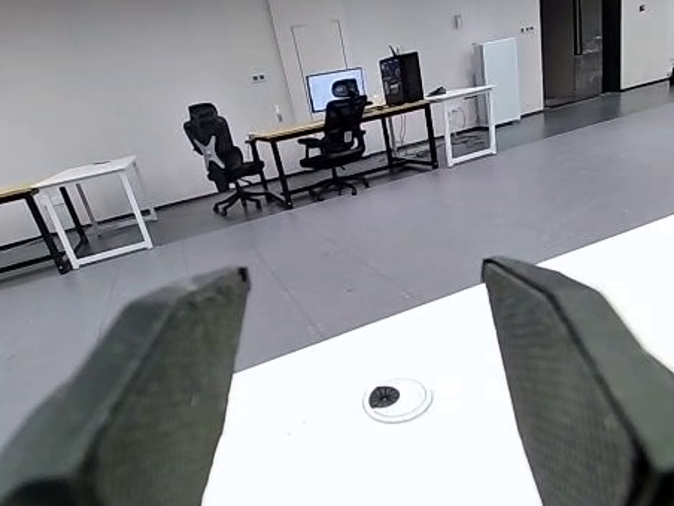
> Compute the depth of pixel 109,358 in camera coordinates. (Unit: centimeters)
6 centimeters or so.
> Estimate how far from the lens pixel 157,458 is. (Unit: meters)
Estimated at 0.06 meters.
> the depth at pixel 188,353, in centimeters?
Its depth is about 7 centimeters.
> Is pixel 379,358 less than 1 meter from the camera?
Yep.
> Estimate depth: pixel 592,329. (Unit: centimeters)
6 centimeters from the camera.
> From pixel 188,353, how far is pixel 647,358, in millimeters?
66 millimeters
